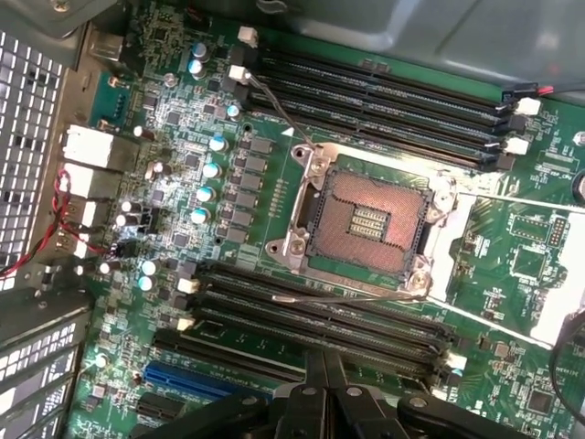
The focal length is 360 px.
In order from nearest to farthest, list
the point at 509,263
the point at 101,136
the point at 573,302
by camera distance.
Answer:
the point at 573,302, the point at 101,136, the point at 509,263

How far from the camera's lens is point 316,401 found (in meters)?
0.098

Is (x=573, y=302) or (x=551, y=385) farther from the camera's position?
(x=551, y=385)

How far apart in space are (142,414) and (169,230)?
10.7 centimetres

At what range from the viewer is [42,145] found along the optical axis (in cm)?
17.0

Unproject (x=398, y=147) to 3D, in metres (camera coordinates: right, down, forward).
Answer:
(0.059, -0.042, 0.198)

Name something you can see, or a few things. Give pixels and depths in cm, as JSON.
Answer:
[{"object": "bare processor socket", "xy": [366, 219], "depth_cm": 20.2}]

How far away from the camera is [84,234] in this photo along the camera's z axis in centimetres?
19.8

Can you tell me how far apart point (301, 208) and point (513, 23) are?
4.94 inches

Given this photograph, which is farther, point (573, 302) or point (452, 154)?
point (452, 154)

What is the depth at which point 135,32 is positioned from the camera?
20.4 centimetres

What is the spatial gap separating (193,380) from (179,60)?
0.183 metres

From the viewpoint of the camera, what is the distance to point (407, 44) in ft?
0.598

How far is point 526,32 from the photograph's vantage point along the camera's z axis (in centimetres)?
14.6

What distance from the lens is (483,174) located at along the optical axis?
198mm

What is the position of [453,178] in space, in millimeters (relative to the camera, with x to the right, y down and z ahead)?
(88, -24, 194)

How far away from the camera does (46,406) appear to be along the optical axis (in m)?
0.198

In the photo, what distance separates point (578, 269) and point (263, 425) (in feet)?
0.467
